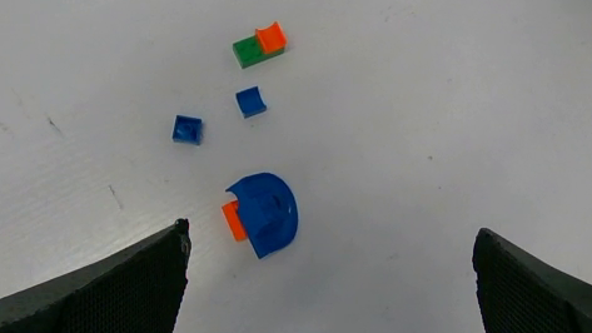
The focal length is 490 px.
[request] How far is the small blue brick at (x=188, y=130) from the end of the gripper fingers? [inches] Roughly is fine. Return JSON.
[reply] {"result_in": 8}
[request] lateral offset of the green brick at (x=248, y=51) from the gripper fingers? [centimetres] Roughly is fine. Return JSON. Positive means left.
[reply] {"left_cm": 6}
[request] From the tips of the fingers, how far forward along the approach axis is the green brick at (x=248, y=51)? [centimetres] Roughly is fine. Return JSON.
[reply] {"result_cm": 19}
